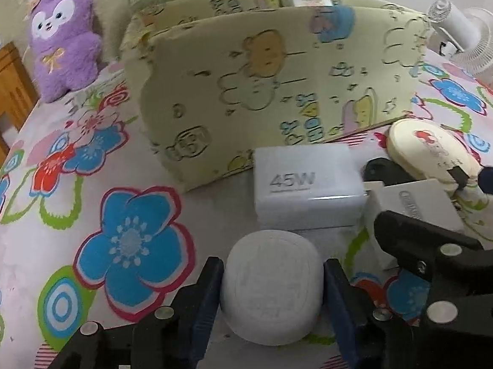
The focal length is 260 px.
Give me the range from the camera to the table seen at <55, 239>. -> Its depth is about 5.5 inches.
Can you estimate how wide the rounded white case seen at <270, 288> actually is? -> About 1.6 inches across.
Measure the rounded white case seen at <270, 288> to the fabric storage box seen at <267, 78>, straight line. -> Estimated: 3.8 inches.
